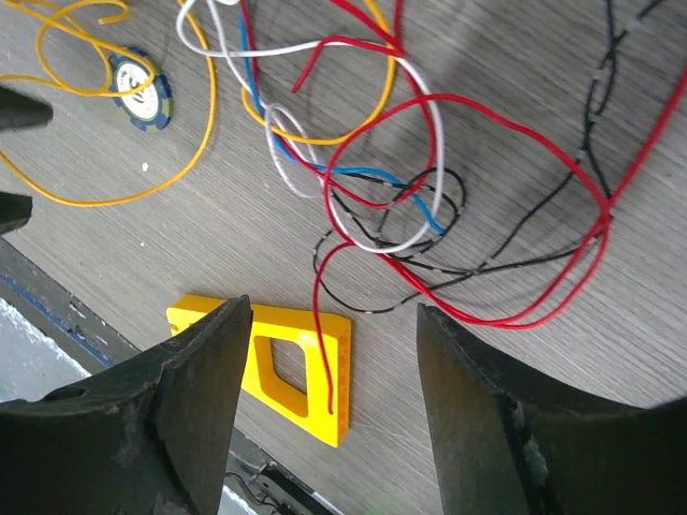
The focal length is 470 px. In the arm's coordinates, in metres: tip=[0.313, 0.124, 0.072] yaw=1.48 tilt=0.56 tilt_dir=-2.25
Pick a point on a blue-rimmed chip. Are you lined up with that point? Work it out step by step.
Blue-rimmed chip: pixel (146, 106)
Spot straight below the gripper: (391, 239)
Gap right in the image ≈ -0.134 m
Gap up in the image ≈ 0.034 m
Image right, in the arm's axes = (cos(yaw), sin(yaw)) = (cos(1.48), sin(1.48)) = (0.091, 0.996)
Image up, in the arm's axes = (-sin(yaw), cos(yaw)) = (-0.996, 0.091)
Move = gap right * image right + gap up * image up = -0.134 * (0.091, 0.996) + 0.034 * (-0.996, 0.091) = (-0.046, -0.130) m
Target = tip + move = (0.313, 0.124) + (-0.046, -0.130) = (0.267, -0.006) m
Distance to move = sqrt((-0.046)^2 + (-0.130)^2) = 0.138 m
Lined up (within 0.02 m)? 0.138 >= 0.02, so no
